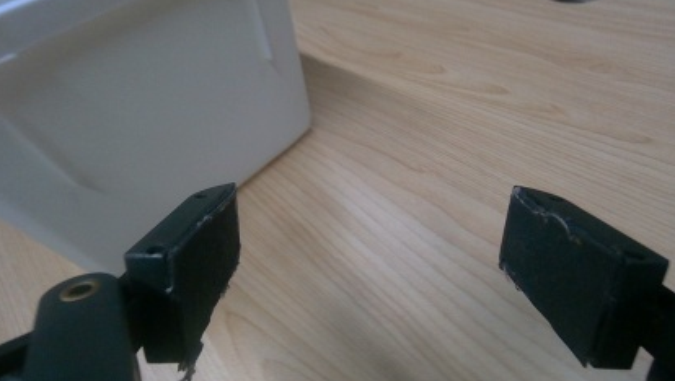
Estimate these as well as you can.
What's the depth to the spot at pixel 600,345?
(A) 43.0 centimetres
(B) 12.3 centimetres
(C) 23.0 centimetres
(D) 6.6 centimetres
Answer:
D
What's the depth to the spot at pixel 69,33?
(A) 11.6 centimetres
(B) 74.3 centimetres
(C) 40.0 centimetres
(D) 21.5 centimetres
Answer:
A
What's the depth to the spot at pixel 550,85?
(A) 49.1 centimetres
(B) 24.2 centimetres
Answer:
B
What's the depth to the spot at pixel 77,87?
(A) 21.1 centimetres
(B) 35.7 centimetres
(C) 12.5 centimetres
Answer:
C
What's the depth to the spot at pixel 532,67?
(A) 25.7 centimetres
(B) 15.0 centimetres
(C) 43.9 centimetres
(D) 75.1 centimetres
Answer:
A
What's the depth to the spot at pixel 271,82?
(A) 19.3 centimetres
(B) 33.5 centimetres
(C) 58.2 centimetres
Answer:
A
